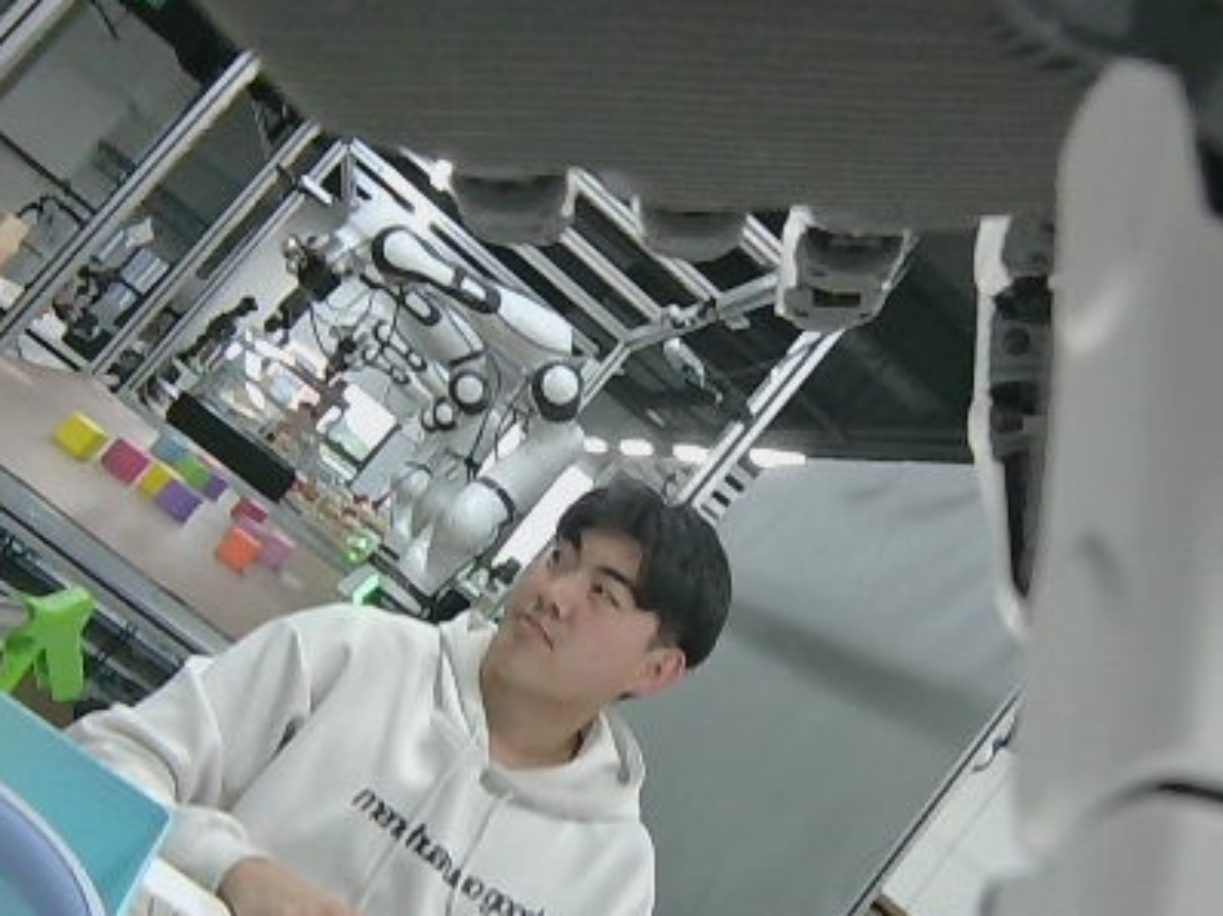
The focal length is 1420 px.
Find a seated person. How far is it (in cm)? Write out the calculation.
Pixel: (462, 865)
Edge pixels: (121, 707), (643, 824)
Apparent size = √((643 - 121)² + (824 - 707)²) = 535 px
Physical size ≈ 52.3 cm
Distance from the camera = focal length · physical size / apparent size = 1420 · 52.3 / 535 = 138.8 cm
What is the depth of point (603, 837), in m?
1.460
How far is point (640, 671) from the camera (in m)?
1.440
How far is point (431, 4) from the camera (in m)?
0.090
